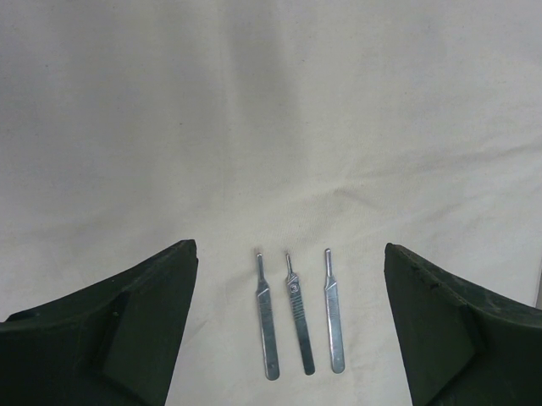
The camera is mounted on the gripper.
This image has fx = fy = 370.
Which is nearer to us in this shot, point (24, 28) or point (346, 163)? point (24, 28)
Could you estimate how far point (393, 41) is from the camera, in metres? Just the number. 0.207
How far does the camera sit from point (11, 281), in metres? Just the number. 0.236
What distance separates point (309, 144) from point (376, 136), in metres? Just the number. 0.044
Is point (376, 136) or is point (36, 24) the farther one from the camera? point (376, 136)
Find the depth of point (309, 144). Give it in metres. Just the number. 0.225
